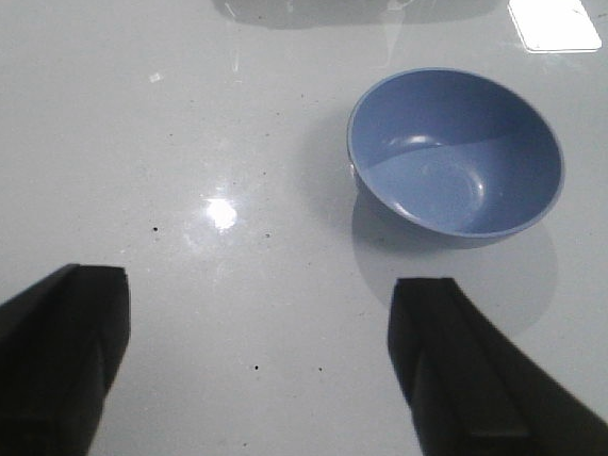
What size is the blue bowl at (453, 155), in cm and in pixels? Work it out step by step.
Real size ≈ 13.2 cm
Opposite edges: (357, 103), (548, 208)
Apparent size = sqrt((548 - 357)^2 + (208 - 103)^2) = 218 px
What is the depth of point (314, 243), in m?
0.358
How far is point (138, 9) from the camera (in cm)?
49.1
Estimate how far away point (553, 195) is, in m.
0.313
